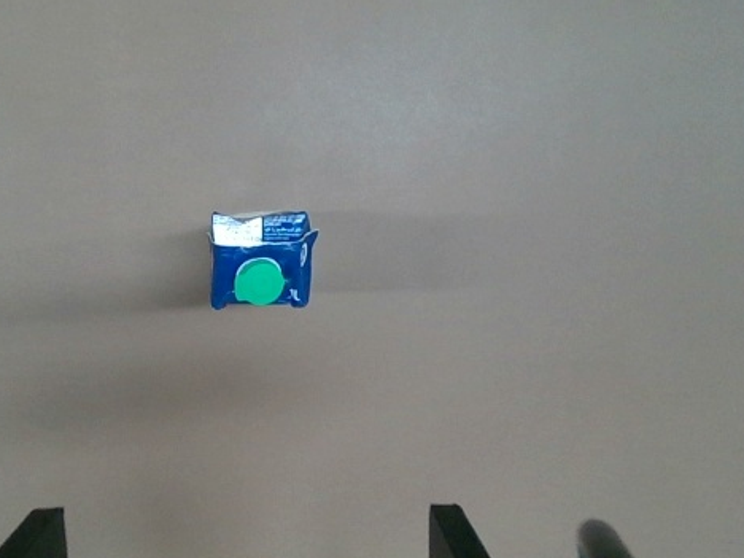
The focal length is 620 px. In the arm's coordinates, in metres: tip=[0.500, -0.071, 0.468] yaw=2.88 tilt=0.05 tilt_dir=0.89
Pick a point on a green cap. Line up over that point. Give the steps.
Green cap: at (258, 277)
Spot straight below the gripper: (282, 276)
Gap right in the picture ≈ -0.012 m
Gap up in the picture ≈ 0.027 m
Picture right, in the arm's axes = (cos(yaw), sin(yaw)) = (cos(2.88), sin(2.88)) = (-0.966, 0.259)
Picture up, in the arm's axes = (-sin(yaw), cos(yaw)) = (-0.259, -0.966)
Move = gap right × picture right + gap up × picture up = -0.012 × (-0.966, 0.259) + 0.027 × (-0.259, -0.966) = (0.005, -0.029) m
Goal = tip + move = (0.500, -0.071) + (0.005, -0.029) = (0.505, -0.100) m
Length of the move = √(0.005² + (-0.029)²) = 0.029 m
Already lined up (within 0.02 m)? 0.029 ≥ 0.02, so no
